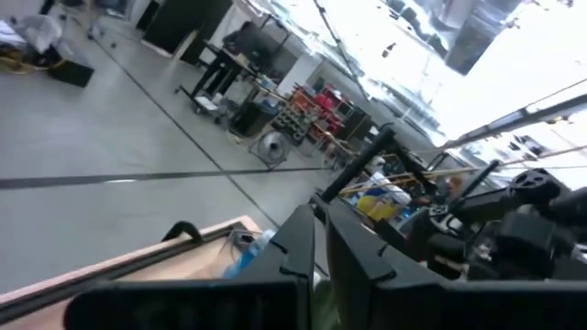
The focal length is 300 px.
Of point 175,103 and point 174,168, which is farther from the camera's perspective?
point 175,103

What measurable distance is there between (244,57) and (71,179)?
2900mm

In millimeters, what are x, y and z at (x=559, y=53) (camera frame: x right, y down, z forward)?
(2168, -942, 2427)

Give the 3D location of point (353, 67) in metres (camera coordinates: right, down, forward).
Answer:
(0.899, -1.572, 4.644)

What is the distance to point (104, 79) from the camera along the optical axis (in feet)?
10.130

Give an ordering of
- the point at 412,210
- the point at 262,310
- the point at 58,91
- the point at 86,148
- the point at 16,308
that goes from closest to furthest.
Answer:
the point at 262,310
the point at 16,308
the point at 412,210
the point at 86,148
the point at 58,91

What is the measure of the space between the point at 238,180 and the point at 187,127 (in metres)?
0.928

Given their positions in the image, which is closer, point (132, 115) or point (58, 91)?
point (58, 91)

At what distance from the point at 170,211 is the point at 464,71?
12.049 ft

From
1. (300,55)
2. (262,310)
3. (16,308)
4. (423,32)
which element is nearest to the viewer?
(262,310)

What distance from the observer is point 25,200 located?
4.814 feet

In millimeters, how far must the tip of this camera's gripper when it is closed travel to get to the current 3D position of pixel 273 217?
3048

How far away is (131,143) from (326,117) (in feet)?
10.213

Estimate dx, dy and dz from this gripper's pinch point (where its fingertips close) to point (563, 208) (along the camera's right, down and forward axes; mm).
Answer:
(302, 29, 233)

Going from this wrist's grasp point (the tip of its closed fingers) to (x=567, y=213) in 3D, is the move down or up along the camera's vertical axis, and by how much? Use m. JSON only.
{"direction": "down", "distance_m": 0.033}

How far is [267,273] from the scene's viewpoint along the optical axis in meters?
0.060

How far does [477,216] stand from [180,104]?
402.4cm

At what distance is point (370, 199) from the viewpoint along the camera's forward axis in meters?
1.445

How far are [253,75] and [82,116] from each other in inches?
93.04

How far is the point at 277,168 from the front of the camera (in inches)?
174.08

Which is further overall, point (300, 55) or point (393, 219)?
point (300, 55)

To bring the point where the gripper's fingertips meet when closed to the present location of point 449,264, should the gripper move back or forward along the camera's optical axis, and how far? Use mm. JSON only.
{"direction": "forward", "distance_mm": 266}

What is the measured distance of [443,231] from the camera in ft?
1.972

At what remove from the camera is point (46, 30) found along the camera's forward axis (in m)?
2.321

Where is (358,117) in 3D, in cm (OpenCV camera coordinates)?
(100.5, -81.0, 481.9)

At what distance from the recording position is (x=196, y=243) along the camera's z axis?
2.306 ft

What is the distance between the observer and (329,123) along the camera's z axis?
4911mm
